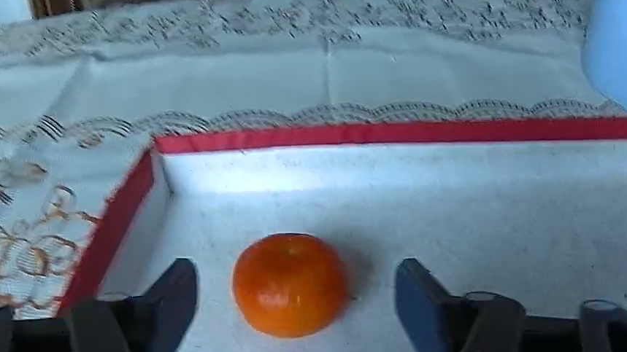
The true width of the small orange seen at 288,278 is 4.2 cm.
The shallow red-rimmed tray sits 24.6 cm from the camera.
